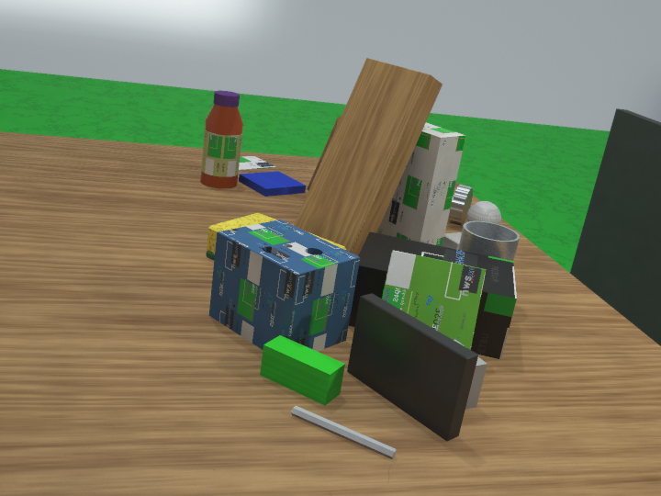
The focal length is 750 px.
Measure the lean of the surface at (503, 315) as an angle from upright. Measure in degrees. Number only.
0

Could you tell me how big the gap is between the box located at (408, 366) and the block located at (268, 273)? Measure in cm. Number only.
3.3

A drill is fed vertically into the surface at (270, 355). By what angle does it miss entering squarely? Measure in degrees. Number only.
90

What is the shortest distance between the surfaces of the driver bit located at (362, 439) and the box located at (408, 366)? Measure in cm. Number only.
4.0

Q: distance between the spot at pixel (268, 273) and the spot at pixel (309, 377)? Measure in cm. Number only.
8.4

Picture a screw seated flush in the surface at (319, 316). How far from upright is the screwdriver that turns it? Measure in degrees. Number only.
90

